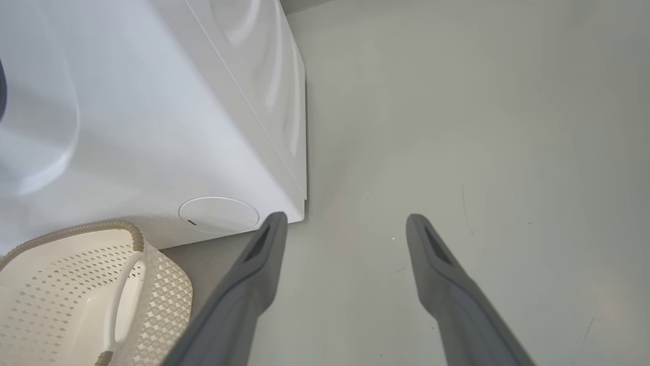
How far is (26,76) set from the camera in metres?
0.249

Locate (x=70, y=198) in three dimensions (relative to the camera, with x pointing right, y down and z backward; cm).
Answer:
(-30.7, 1.9, -36.6)

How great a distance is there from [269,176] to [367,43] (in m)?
0.448

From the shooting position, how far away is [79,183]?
0.345 meters

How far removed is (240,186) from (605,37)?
634 millimetres

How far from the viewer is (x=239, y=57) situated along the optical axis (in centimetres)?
32.2

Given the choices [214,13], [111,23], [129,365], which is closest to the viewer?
[111,23]

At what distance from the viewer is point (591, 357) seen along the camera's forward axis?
0.280 meters

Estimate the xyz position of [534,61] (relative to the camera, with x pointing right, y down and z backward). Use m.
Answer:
(0.354, -0.205, -0.480)

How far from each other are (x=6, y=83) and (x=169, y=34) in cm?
17.0

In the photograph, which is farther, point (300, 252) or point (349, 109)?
point (349, 109)

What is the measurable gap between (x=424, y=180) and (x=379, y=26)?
16.85 inches

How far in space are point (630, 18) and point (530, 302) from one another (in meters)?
0.541

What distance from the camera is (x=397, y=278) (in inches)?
14.85

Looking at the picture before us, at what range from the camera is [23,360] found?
0.427 m

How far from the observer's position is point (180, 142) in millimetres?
299

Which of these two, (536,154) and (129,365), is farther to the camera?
(536,154)

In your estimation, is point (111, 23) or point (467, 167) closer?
point (111, 23)

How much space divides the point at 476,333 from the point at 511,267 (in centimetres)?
34.3

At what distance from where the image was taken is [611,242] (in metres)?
0.321

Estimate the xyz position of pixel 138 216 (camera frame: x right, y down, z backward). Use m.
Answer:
(-0.248, 0.044, -0.409)

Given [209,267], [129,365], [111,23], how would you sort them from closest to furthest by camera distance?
[111,23], [129,365], [209,267]

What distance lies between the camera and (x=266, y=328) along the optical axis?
0.399m
